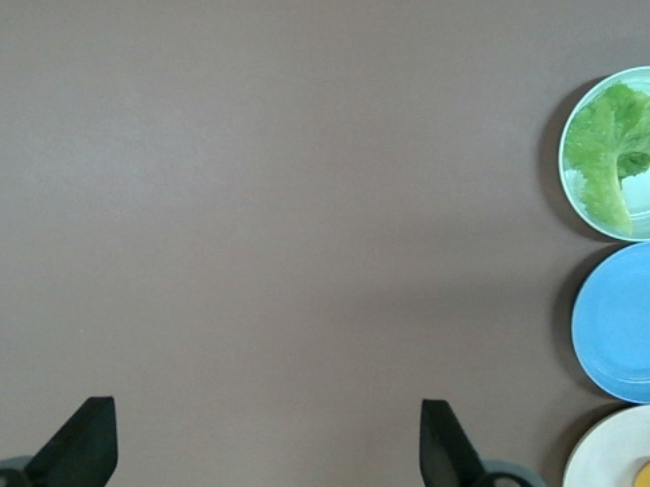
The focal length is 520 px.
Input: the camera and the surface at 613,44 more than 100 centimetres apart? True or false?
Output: False
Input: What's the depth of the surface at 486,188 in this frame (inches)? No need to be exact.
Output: 25 inches
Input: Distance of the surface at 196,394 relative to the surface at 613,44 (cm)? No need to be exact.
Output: 65 centimetres
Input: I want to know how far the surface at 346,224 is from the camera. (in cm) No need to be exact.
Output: 62 centimetres
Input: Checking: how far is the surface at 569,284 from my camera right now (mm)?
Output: 642 millimetres
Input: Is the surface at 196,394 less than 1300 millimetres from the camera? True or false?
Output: True
